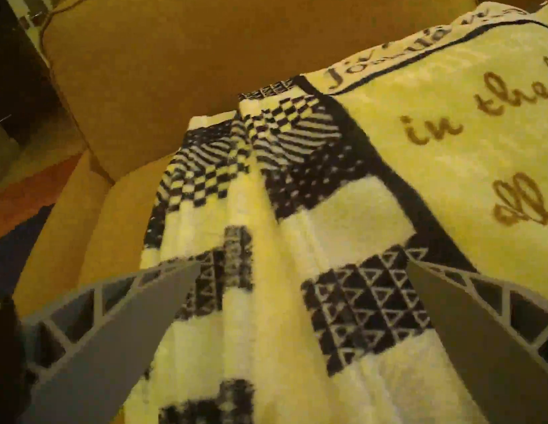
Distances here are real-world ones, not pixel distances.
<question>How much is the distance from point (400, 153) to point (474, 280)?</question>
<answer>approximately 132 mm</answer>
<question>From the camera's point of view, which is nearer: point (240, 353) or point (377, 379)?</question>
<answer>point (377, 379)</answer>
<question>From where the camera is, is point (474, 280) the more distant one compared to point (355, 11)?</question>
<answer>no</answer>
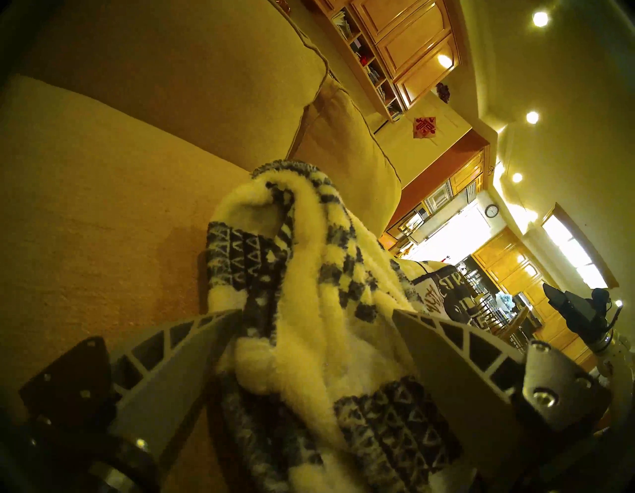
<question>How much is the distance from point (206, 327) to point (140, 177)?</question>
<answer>approximately 137 mm</answer>
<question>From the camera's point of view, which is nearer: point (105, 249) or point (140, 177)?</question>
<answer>point (105, 249)</answer>
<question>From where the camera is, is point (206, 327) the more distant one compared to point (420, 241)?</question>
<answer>no</answer>
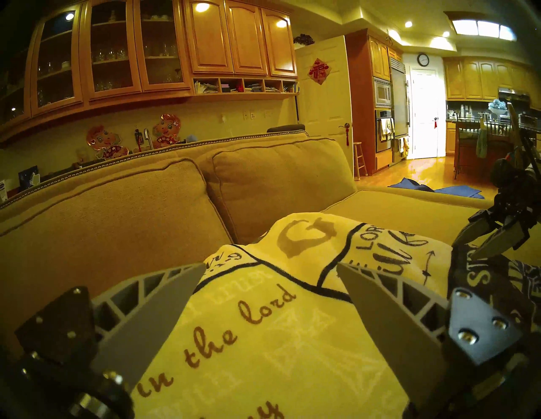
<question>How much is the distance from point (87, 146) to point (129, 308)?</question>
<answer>approximately 2100 mm</answer>
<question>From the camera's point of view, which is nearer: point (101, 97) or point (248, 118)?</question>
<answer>point (101, 97)</answer>
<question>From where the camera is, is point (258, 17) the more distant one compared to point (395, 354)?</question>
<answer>yes</answer>
